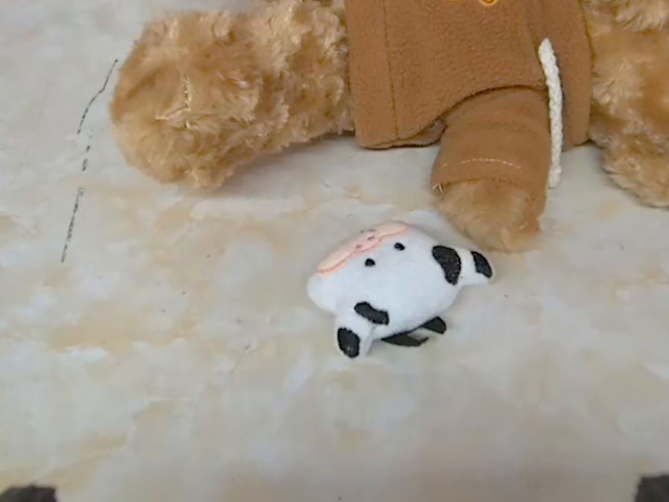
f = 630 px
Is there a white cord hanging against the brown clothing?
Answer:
Yes, a white cord hangs down over the brown clothing.
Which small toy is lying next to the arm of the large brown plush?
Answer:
The cow plush
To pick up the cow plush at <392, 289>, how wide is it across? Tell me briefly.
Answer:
Best guess: 2.3 inches.
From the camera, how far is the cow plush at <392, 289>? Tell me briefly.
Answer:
Roughly 9.1 inches.
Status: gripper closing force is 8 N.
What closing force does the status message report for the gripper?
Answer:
The status message reports a gripper closing force of 8 N.
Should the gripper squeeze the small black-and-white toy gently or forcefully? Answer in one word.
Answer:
Gently
